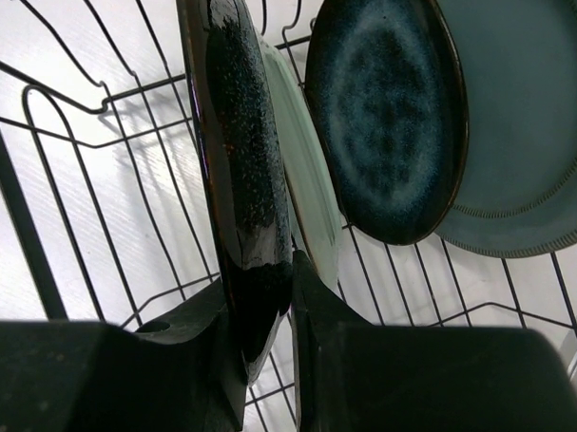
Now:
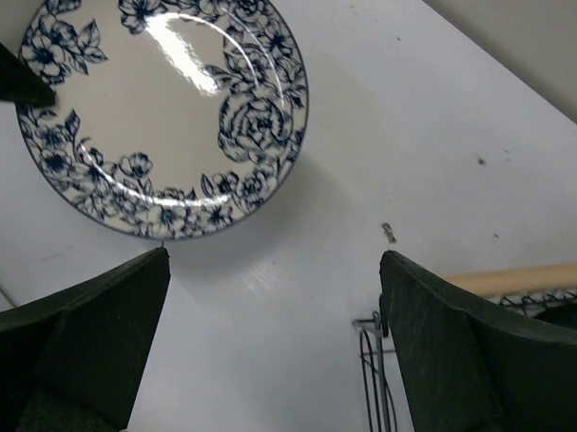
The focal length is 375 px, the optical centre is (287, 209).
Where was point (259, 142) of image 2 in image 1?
out of view
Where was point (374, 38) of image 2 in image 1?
out of view
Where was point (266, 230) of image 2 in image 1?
out of view
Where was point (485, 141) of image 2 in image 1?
out of view
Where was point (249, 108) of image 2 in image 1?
out of view
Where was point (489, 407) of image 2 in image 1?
on the gripper
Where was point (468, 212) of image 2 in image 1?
out of view
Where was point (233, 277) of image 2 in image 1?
out of view
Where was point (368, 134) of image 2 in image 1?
out of view
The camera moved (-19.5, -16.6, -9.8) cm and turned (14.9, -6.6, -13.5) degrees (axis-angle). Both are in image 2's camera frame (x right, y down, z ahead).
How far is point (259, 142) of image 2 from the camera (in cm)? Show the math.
In image 1: out of view, so can't triangulate
Depth by eye ≈ 28.3 cm
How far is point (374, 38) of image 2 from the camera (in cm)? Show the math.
In image 1: out of view, so can't triangulate
Depth by eye ≈ 54.9 cm
